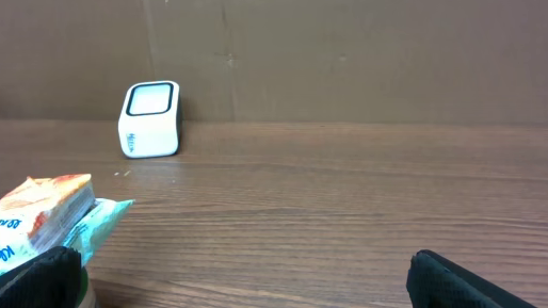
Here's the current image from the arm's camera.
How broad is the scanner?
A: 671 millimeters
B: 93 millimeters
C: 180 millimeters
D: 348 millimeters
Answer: B
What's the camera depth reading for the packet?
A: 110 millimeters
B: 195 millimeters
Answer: B
